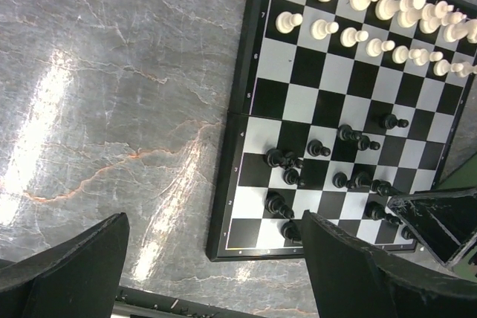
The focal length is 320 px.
Question: Quick check: fingertips to the chessboard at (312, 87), along the approach axis, how far in cm?
Answer: 16.8 centimetres

Question: Distance the end effector must still advance to draw level with the black pawn at (316, 150) in cm?
Answer: 13.3 centimetres

Question: With respect to the gripper, is the black pawn at (316, 150) located on the left or on the right?
Answer: right

Question: how far r the fingers from the white pawn at (288, 20)
Use cm.
Answer: 19.5 centimetres

